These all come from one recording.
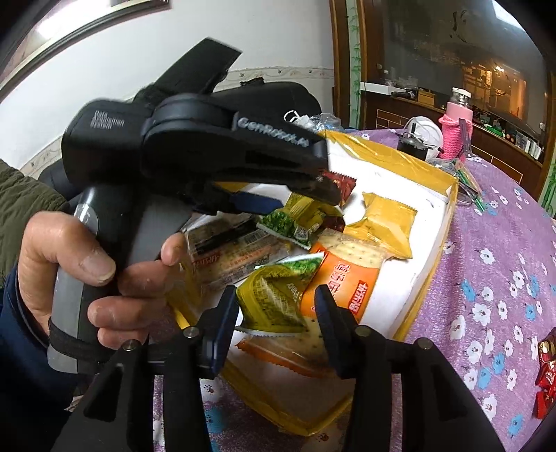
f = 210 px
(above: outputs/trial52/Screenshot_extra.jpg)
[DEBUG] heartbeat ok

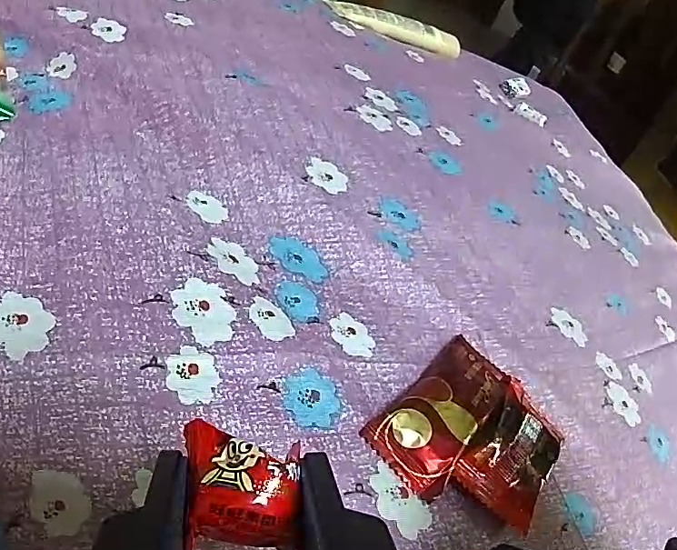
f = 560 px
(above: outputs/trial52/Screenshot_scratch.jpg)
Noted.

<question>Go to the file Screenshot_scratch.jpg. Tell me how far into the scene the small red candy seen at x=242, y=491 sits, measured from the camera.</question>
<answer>0.103 m.</answer>
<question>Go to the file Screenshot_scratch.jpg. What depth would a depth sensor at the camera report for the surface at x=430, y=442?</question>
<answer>0.183 m.</answer>
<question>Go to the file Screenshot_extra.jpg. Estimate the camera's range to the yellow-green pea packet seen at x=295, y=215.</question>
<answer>0.174 m.</answer>
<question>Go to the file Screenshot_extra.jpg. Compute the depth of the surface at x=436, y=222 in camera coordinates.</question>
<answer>0.201 m.</answer>
